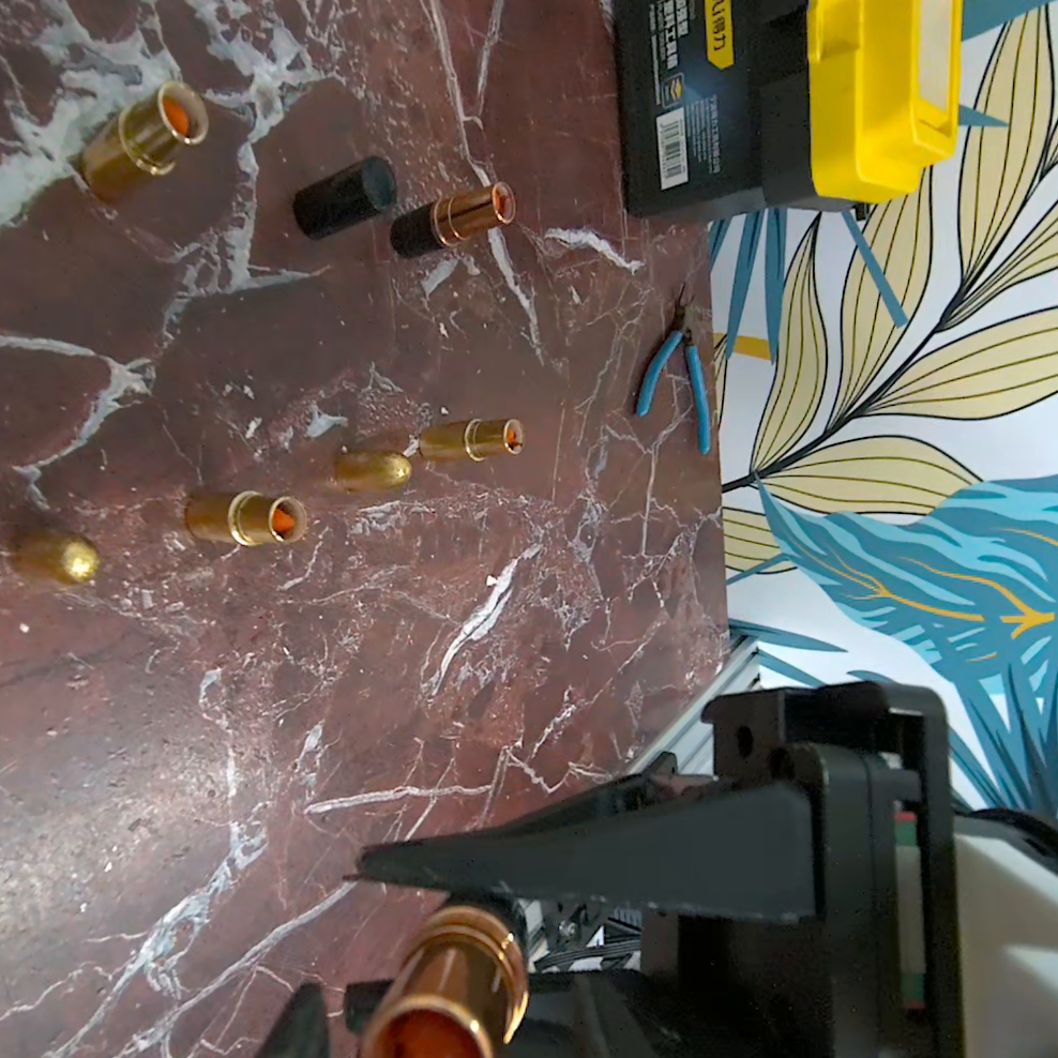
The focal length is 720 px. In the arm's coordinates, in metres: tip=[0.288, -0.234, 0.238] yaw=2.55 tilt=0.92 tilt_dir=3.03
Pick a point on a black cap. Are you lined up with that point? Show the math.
Black cap: at (358, 193)
Where the gripper would land if lowered straight down: (453, 1010)
Gap right in the picture ~ 0.140 m (measured in the arm's xy plane; from this camera angle, the point appears left of the landing spot)
Gap up in the picture ~ 0.189 m
Picture right, in the arm's axes = (cos(yaw), sin(yaw)) = (cos(2.55), sin(2.55)) = (-0.830, 0.558)
Picture up, in the arm's axes = (-sin(yaw), cos(yaw)) = (-0.558, -0.830)
Move = gap right * picture right + gap up * picture up = 0.140 * (-0.830, 0.558) + 0.189 * (-0.558, -0.830) = (-0.222, -0.079) m
Goal = tip + move = (0.288, -0.234) + (-0.222, -0.079) = (0.066, -0.313) m
Distance to move = sqrt((-0.222)**2 + (-0.079)**2) = 0.236 m
Lined up (within 0.02 m)? 0.236 >= 0.02, so no
